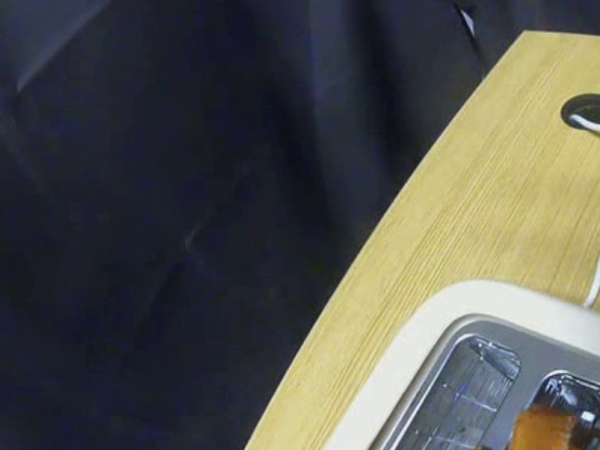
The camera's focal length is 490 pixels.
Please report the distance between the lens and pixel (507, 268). 356 mm.
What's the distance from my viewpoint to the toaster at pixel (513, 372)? Depth: 157 mm.
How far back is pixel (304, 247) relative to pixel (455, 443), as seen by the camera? Approximately 687 mm.
